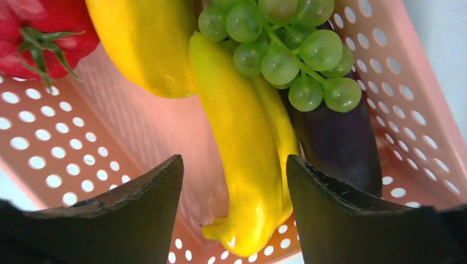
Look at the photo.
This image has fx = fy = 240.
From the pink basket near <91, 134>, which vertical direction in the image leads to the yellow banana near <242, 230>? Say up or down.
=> down
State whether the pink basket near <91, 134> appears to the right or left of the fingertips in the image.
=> left
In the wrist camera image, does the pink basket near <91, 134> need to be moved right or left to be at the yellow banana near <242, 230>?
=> right
